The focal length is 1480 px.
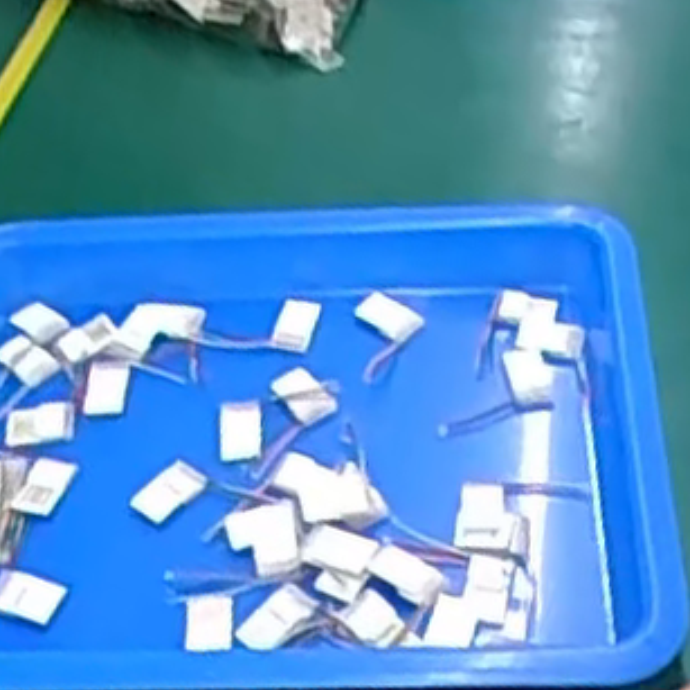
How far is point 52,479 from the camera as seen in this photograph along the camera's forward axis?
43.3 cm

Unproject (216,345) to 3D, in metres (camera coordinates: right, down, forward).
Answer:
(-0.040, 0.000, 0.469)

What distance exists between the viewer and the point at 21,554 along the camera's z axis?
0.418 meters

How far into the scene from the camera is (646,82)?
0.566 meters

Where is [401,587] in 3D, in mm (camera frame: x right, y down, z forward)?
(15, 64, 398)

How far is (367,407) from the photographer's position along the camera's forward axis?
44.2 cm

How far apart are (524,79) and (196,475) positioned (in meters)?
0.248

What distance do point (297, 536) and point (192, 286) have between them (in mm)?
112

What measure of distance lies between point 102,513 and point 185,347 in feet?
0.218

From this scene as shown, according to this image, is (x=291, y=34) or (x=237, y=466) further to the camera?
(x=291, y=34)

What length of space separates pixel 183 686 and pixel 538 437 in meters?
0.130

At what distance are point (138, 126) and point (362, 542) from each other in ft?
0.930

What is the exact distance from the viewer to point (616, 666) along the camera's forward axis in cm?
35.6

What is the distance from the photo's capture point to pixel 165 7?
60.6 cm

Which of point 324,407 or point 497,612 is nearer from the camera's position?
point 497,612

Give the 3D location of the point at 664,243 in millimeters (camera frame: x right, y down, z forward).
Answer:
(109, -34, 502)

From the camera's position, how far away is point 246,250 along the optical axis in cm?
48.1

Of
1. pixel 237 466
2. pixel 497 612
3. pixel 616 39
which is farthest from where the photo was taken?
pixel 616 39

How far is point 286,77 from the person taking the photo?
0.597m

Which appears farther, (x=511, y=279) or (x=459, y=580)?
(x=511, y=279)

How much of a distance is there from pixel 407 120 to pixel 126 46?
124 millimetres

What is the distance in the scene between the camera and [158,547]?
16.37 inches

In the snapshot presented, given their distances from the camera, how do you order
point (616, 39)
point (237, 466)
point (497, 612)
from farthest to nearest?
point (616, 39), point (237, 466), point (497, 612)
